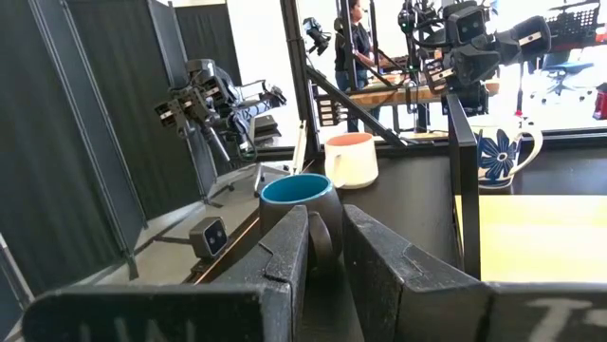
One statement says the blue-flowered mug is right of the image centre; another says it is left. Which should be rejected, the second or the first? the second
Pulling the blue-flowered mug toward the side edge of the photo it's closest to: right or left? right
